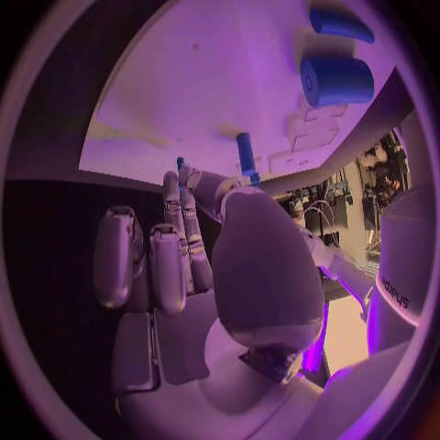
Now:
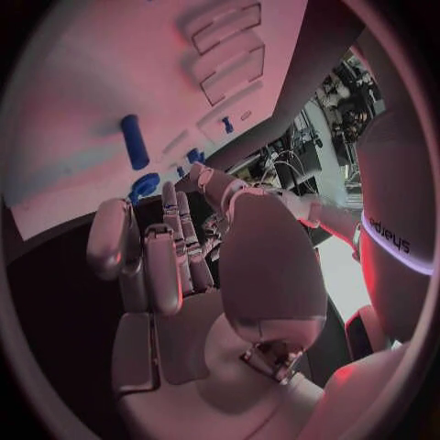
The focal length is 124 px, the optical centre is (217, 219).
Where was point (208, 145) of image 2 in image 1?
[267, 173]
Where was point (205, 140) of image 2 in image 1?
[267, 169]
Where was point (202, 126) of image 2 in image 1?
[272, 159]
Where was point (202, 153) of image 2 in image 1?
[259, 177]
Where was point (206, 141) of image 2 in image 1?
[267, 170]
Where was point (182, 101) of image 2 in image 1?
[273, 138]
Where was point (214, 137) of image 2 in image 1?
[275, 170]
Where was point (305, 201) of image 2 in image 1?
[329, 251]
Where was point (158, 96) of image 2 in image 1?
[263, 128]
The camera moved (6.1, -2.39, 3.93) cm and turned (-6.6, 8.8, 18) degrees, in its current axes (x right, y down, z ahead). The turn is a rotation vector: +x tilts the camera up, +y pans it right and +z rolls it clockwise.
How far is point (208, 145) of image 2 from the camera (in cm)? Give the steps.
Match in image 1: (267, 173)
Lens distortion: too large to triangulate
Estimated depth ≈ 25.0 cm
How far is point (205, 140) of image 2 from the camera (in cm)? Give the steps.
Match in image 1: (267, 169)
Lens distortion: too large to triangulate
Estimated depth ≈ 22.5 cm
